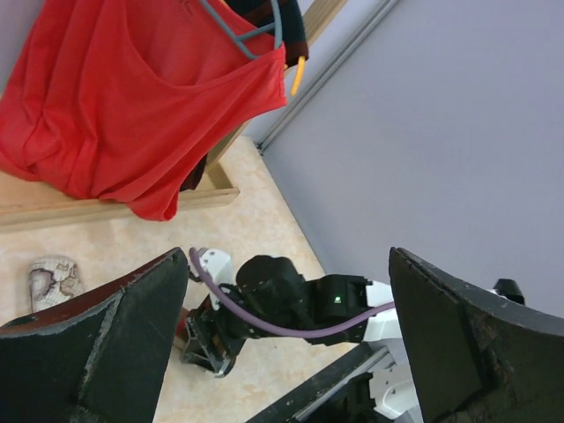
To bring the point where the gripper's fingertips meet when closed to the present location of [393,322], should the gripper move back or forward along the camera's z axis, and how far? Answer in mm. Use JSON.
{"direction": "forward", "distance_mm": 264}

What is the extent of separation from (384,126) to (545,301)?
1.757 feet

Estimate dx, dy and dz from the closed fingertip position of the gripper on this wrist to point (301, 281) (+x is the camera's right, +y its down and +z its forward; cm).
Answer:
(1.8, 6.9, 28.6)

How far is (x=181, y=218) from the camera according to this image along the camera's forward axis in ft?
2.409

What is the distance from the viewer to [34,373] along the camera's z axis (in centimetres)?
6.1

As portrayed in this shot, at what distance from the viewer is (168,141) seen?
482 millimetres

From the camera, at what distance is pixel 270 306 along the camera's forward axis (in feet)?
1.342

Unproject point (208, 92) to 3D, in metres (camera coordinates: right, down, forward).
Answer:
(-0.098, -0.150, 0.432)

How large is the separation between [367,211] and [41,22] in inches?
31.01

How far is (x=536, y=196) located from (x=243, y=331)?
65.4cm

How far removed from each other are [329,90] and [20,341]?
1039mm

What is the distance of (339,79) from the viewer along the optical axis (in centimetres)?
98.7

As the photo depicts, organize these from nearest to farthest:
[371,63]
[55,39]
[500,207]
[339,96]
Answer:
[55,39]
[500,207]
[371,63]
[339,96]

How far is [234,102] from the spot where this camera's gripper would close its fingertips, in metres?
0.317

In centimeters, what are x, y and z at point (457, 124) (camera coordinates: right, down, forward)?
(39.9, -20.3, 79.6)

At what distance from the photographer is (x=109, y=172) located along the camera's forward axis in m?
0.555

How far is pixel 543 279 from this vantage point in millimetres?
704

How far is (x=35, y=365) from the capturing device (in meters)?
0.061

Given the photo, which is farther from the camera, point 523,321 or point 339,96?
point 339,96

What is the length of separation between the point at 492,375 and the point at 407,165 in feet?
2.809

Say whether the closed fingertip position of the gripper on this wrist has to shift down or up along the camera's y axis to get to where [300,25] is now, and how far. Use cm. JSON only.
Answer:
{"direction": "up", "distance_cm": 24.3}

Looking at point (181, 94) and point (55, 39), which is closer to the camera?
point (181, 94)

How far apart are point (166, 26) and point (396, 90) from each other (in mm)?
616

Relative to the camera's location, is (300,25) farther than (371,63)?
No

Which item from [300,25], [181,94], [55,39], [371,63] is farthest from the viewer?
[371,63]

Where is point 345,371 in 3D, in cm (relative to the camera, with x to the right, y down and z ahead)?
(13.4, 36.6, 78.7)

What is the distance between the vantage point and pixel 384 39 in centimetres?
89.7
